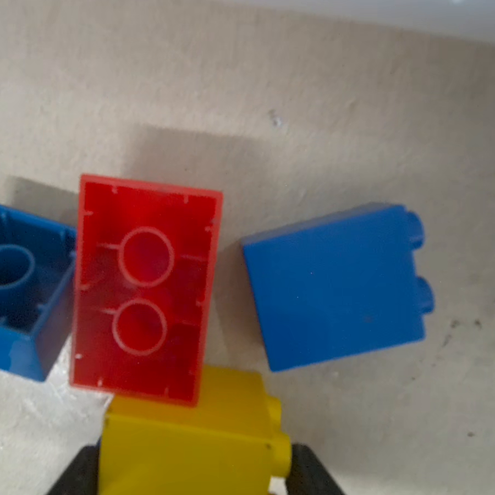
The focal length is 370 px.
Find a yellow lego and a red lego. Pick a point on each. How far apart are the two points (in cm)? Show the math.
Yellow lego: at (188, 479), depth ≈ 8.4 cm
Red lego: at (145, 289), depth ≈ 8.9 cm
Gap in the image plane ≈ 4.1 cm
Depth gap = 8.9 − 8.4 = 0.5 cm
Total distance = √(gap in the image plane² + depth gap²) = √(4.1² + 0.5²) = 4.1 cm
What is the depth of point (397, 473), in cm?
11.4
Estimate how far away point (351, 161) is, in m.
0.100
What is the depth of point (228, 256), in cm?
10.7
